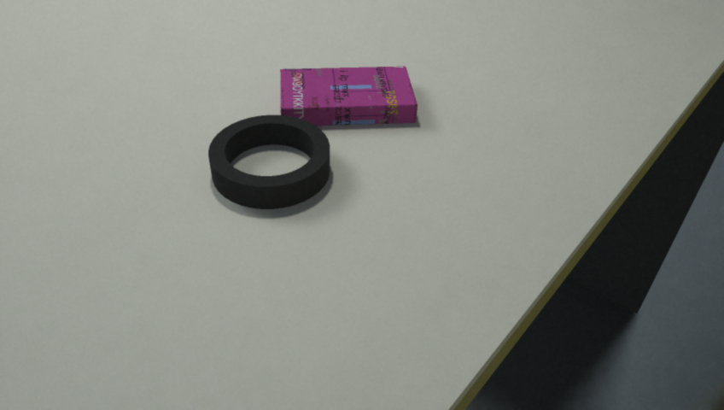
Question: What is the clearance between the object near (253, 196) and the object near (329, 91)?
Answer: ~1.5 centimeters.

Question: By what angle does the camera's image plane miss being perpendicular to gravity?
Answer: ~49°.

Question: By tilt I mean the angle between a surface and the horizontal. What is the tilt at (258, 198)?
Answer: ~90°.

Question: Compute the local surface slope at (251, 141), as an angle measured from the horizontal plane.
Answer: ~90°.

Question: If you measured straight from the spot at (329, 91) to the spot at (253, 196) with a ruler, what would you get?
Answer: ~16.0 centimeters.

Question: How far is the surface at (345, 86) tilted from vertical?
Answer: ~90°.

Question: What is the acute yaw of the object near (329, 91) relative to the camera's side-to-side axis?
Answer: ~6°.

